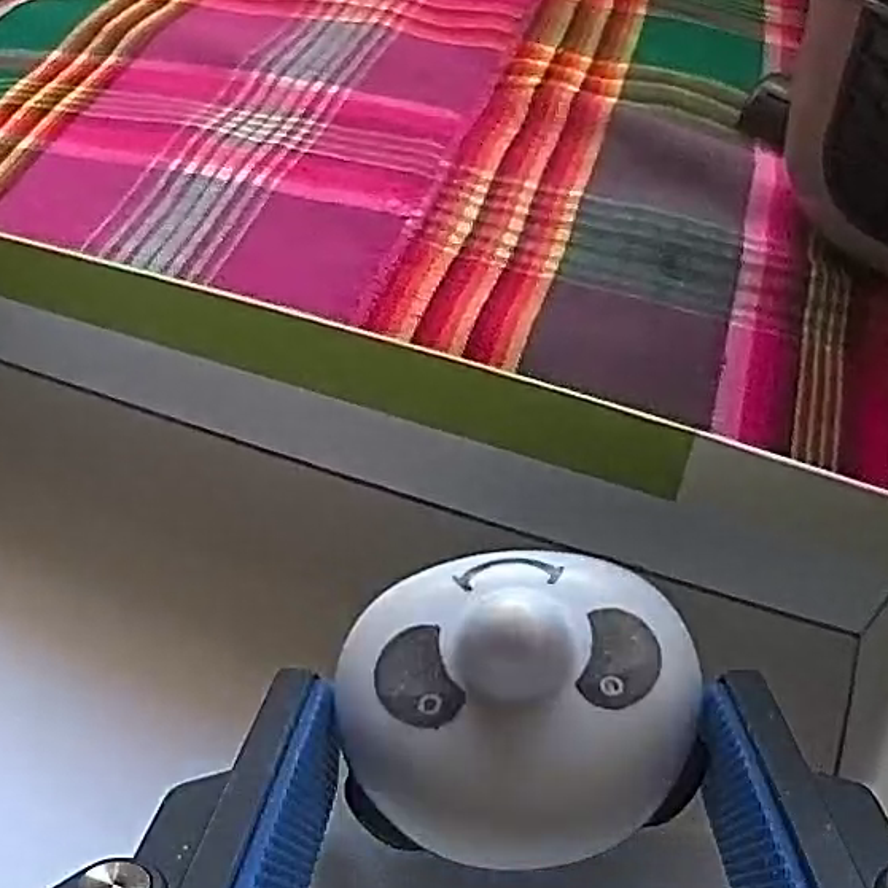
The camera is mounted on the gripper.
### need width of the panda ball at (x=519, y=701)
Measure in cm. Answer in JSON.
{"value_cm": 4.3}

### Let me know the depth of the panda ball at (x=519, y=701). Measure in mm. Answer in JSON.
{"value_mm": 107}

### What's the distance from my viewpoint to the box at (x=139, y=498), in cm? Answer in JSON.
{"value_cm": 15.5}

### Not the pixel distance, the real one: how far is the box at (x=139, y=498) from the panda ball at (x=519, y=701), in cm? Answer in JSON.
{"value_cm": 8.1}

